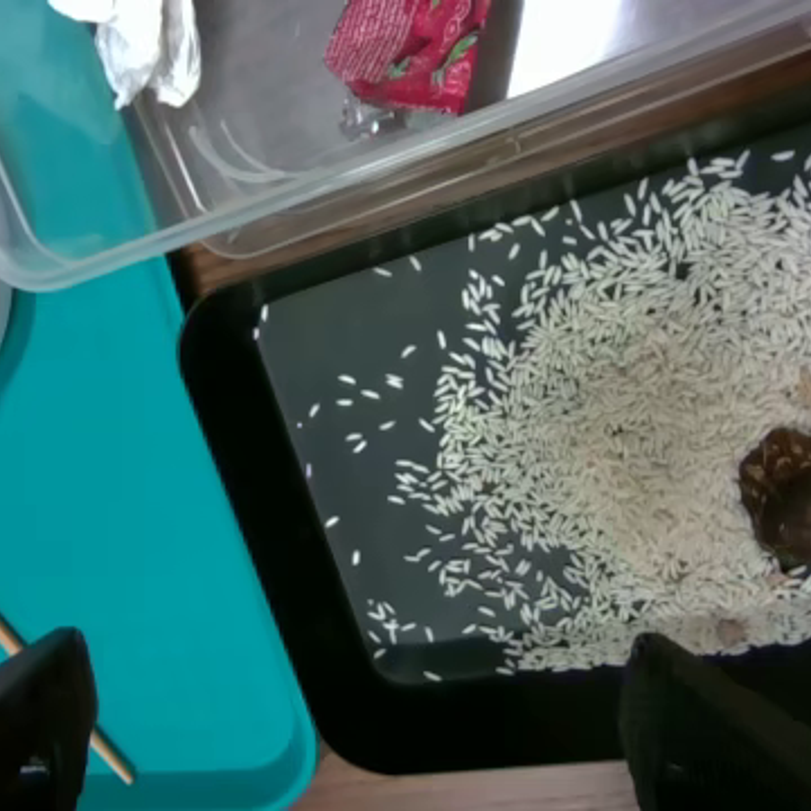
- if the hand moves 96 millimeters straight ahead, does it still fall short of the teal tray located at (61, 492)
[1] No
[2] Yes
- [2]
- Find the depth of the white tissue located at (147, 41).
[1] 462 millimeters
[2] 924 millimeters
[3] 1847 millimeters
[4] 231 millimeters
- [4]
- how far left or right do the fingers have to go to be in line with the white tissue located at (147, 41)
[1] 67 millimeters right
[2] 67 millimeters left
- [2]
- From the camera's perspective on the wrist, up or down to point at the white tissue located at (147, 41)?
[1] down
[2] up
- [2]
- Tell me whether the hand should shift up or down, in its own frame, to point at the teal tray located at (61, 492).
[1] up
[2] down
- [2]
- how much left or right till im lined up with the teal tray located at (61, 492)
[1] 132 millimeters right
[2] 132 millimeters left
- [2]
